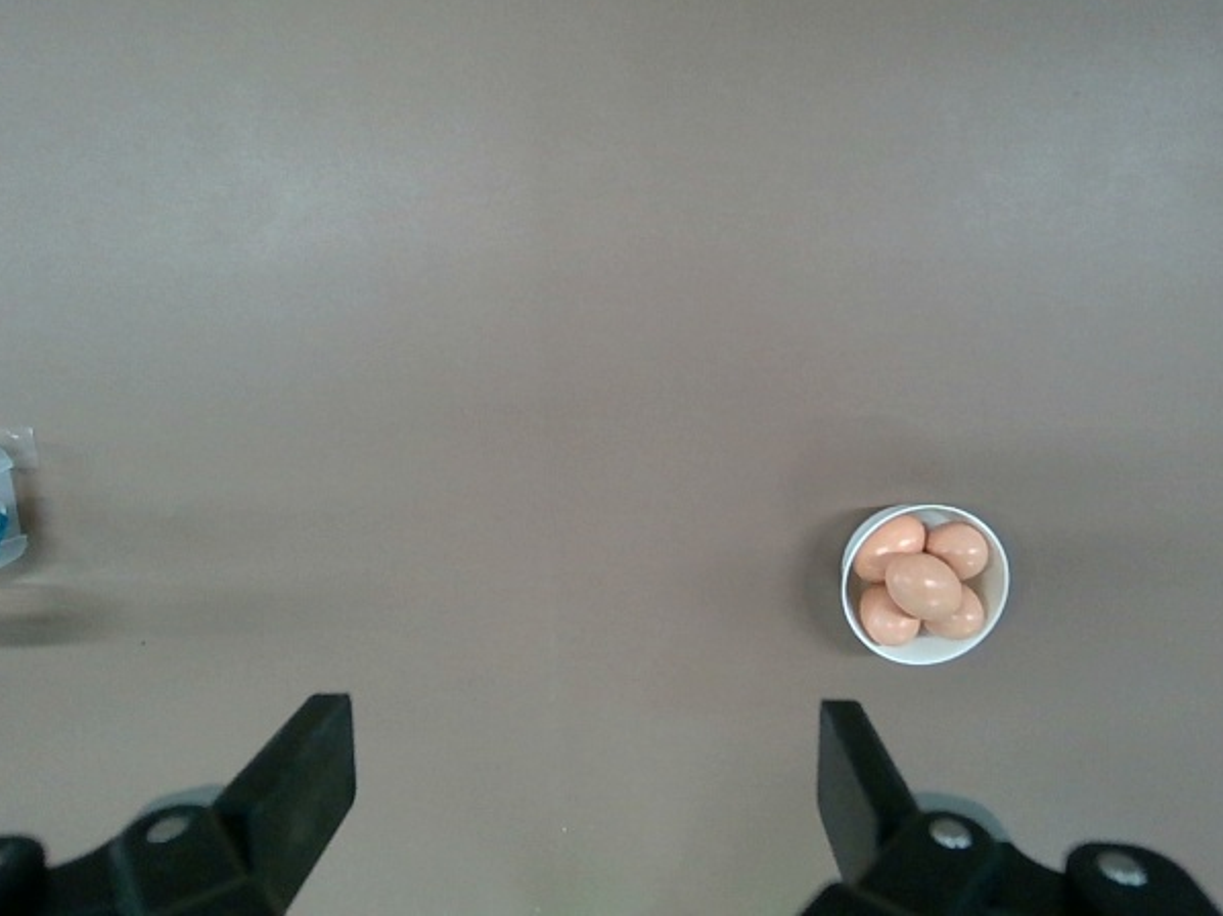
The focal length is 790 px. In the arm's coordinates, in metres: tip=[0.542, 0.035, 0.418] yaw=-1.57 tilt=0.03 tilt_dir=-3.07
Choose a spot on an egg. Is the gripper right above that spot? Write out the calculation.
Egg: pixel (900, 536)
Where the gripper would land: (623, 428)
Gap right in the picture ≈ 0.194 m
Gap up in the picture ≈ -0.073 m
Picture right, in the arm's axes = (cos(yaw), sin(yaw)) = (cos(-1.57), sin(-1.57)) = (0.001, -1.000)
Picture up, in the arm's axes = (-sin(yaw), cos(yaw)) = (1.000, 0.001)
Move = gap right × picture right + gap up × picture up = 0.194 × (0.001, -1.000) + (-0.073) × (1.000, 0.001) = (-0.073, -0.194) m
New position = tip + move = (0.542, 0.035) + (-0.073, -0.194) = (0.469, -0.159) m
Distance to move = √((-0.073)² + (-0.194)²) = 0.207 m
Lined up (within 0.02 m)? 0.207 ≥ 0.02, so no
